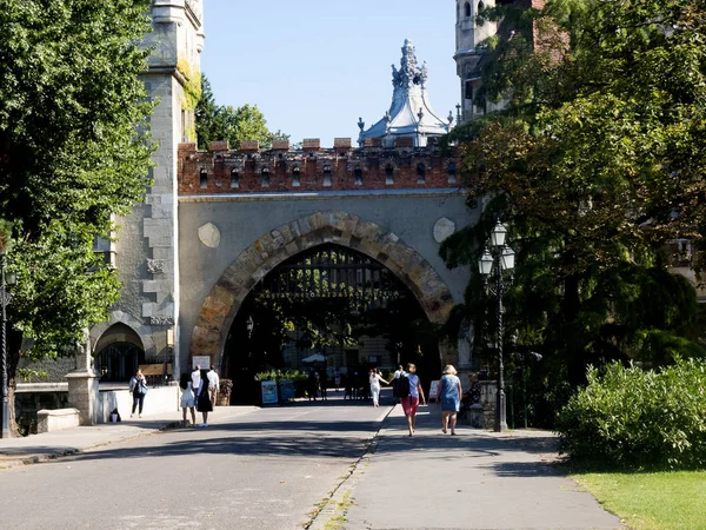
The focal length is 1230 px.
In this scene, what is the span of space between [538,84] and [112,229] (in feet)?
35.4

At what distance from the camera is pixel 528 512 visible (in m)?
10.7

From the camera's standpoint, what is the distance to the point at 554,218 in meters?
20.5

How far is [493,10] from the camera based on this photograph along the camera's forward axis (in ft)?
88.3

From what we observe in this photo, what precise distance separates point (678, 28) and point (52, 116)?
12.1 m

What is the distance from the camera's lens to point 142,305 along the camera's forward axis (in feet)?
118

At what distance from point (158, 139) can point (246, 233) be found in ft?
12.5

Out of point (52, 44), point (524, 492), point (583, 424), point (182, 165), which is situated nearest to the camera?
point (524, 492)

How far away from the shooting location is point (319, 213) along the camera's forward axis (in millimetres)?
36719

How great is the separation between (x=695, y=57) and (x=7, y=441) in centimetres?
1407

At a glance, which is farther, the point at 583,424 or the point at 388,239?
the point at 388,239

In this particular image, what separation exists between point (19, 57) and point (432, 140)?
1665cm

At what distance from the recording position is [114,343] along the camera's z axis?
37.3m

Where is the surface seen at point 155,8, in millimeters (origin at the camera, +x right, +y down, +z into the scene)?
(-5770, -7492, 36094)

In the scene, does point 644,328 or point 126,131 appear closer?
point 644,328

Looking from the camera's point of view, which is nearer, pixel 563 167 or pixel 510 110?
pixel 563 167

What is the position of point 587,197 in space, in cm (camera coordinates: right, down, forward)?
(395, -114, 2077)

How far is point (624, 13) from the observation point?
17969 millimetres

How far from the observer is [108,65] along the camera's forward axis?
2377 cm

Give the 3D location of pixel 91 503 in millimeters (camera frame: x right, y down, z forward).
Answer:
(-2618, 2382, 12328)

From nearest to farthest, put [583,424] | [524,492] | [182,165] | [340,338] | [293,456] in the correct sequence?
[524,492]
[583,424]
[293,456]
[182,165]
[340,338]

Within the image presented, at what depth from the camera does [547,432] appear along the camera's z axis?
22.0 meters

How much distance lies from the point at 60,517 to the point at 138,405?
21506 mm
